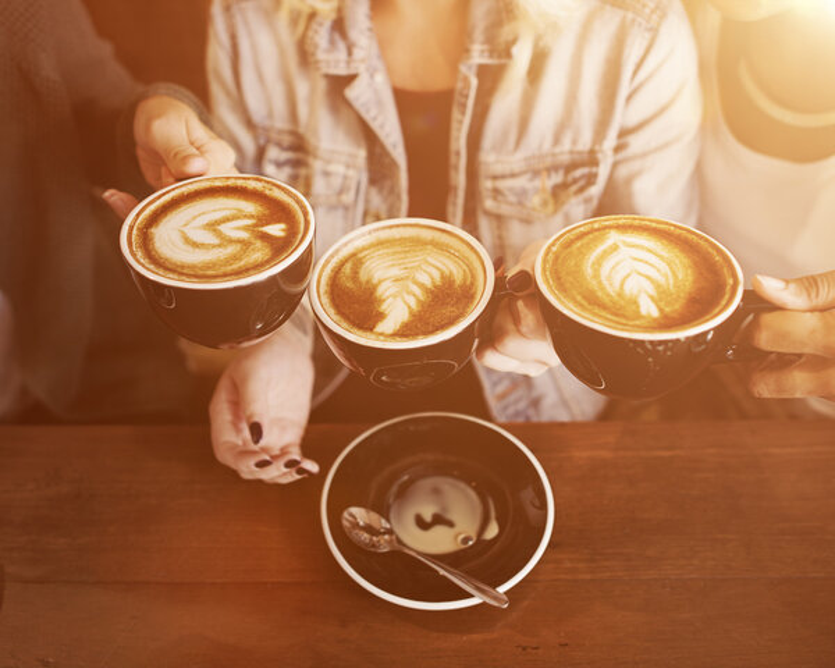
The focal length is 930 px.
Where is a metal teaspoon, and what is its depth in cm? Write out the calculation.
Location: (388, 542)
Edges: (343, 515), (507, 604)
Apparent size = √((507 − 343)² + (604 − 515)²) = 187 px
True size ≈ 11.5 cm
Depth = focal length × true size / apparent size = 930 × 11.5 / 187 = 57.2 cm
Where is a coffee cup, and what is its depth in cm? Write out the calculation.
Location: (640, 302)
Edges: (537, 285), (771, 308)
Apparent size = √((771 − 537)² + (308 − 285)²) = 235 px
True size ≈ 13.1 cm
Depth = focal length × true size / apparent size = 930 × 13.1 / 235 = 51.8 cm
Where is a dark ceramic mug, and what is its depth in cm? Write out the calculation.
Location: (646, 350)
Edges: (549, 333), (774, 308)
Apparent size = √((774 − 549)² + (333 − 308)²) = 226 px
True size ≈ 12.4 cm
Depth = focal length × true size / apparent size = 930 × 12.4 / 226 = 51.0 cm
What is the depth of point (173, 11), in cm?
74.9
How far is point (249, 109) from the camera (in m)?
0.817
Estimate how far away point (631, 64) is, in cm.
73.5
